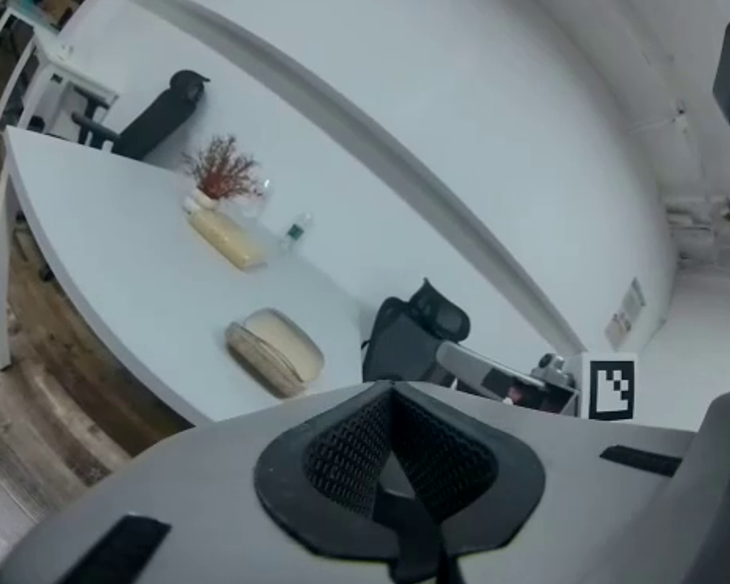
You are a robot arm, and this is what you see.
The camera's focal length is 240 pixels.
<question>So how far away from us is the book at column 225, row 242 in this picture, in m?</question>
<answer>0.596 metres</answer>
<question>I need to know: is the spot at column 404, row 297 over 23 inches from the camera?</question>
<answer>Yep</answer>
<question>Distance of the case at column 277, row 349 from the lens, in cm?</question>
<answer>42.4 centimetres</answer>
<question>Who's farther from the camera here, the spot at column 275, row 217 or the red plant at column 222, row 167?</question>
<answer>The spot at column 275, row 217</answer>
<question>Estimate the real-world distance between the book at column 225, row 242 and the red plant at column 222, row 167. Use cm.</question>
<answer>21.4 centimetres</answer>
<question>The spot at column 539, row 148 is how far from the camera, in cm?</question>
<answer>96.0 centimetres</answer>
